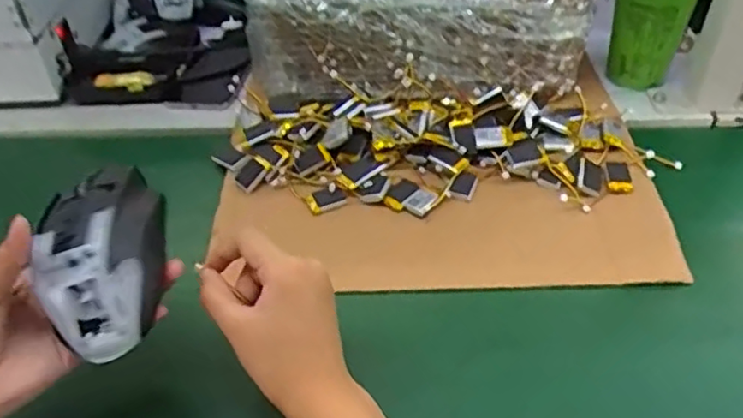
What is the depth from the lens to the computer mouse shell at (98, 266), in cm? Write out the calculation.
Opposite edges: (98, 169), (98, 365)
Physical size across the view ≈ 11.4 cm
Size in pixels = 365 − 169 = 196 px
Focal length ≈ 650 px
Depth = focal length × physical size ÷ size in pixels = 650 × 11.4 ÷ 196 = 37.8 cm
